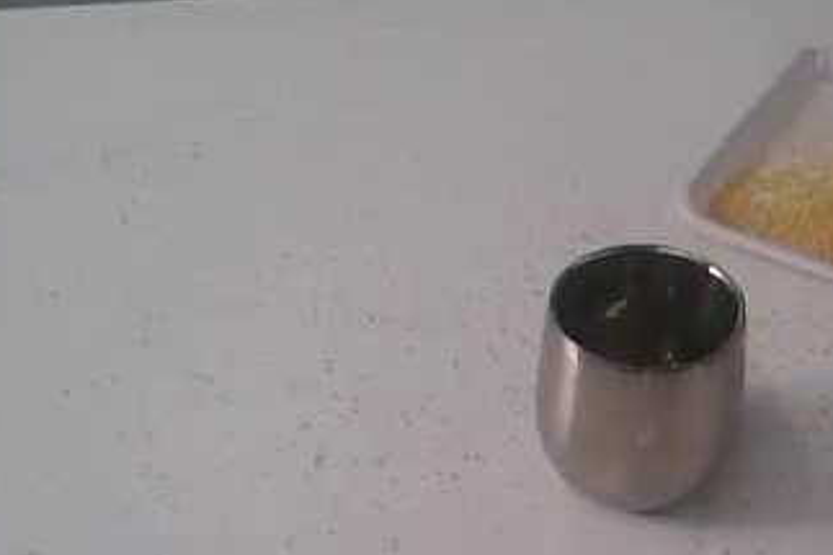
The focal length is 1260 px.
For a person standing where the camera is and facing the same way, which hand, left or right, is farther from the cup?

left

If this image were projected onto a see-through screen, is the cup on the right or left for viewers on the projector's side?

right

